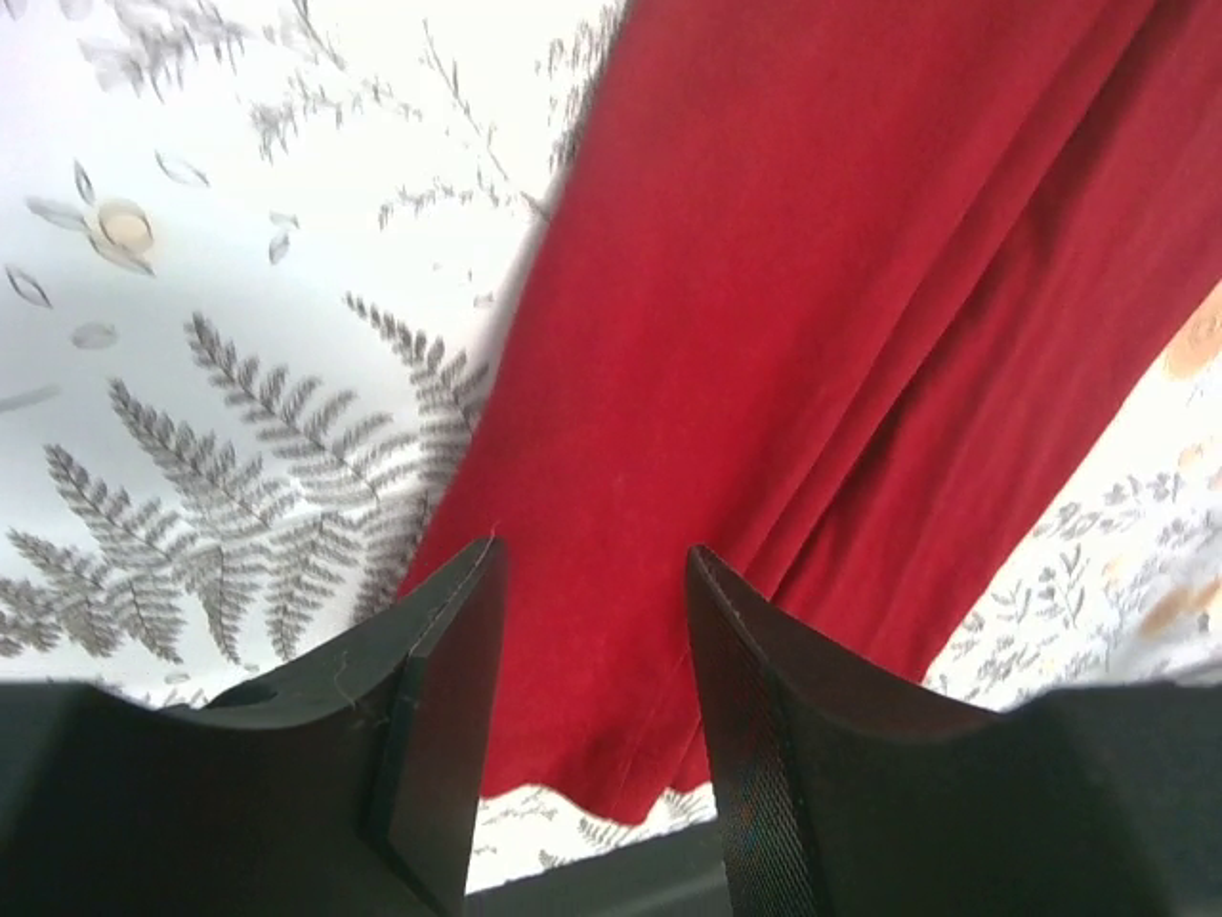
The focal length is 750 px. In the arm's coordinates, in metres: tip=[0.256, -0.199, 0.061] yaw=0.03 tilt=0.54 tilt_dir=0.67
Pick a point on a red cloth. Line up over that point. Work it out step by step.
Red cloth: at (871, 253)
Spot straight below the gripper: (521, 464)
Offset right in the picture ≈ 0.094 m
Offset up in the picture ≈ 0.040 m
Picture right, in the arm's axes = (cos(yaw), sin(yaw)) = (cos(0.03), sin(0.03)) = (1.000, 0.030)
Picture up, in the arm's axes = (-sin(yaw), cos(yaw)) = (-0.030, 1.000)
Move = offset right × picture right + offset up × picture up = 0.094 × (1.000, 0.030) + 0.040 × (-0.030, 1.000) = (0.093, 0.043) m
Goal = tip + move = (0.256, -0.199) + (0.093, 0.043) = (0.349, -0.156) m
Length of the move = √(0.093² + 0.043²) = 0.102 m
Lined up already (within 0.02 m)? 0.102 ≥ 0.02, so no
